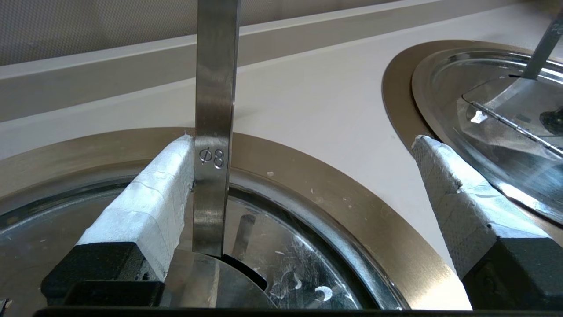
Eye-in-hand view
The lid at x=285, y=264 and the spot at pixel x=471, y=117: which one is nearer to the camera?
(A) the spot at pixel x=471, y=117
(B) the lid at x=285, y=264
B
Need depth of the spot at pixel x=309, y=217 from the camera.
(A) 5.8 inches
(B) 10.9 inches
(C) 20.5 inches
A
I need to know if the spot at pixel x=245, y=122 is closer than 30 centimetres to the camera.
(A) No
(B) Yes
B
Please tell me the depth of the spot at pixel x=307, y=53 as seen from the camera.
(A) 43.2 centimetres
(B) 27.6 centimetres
B
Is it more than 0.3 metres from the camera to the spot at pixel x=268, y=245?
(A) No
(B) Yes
A
